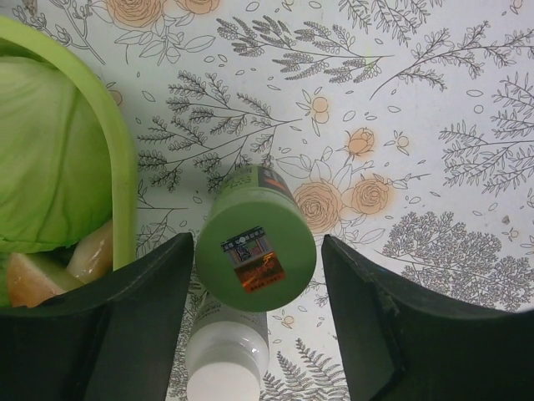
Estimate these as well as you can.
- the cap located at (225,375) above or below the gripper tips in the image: below
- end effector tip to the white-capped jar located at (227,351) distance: 6 cm
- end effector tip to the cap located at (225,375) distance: 7 cm
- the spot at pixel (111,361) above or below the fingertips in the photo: below
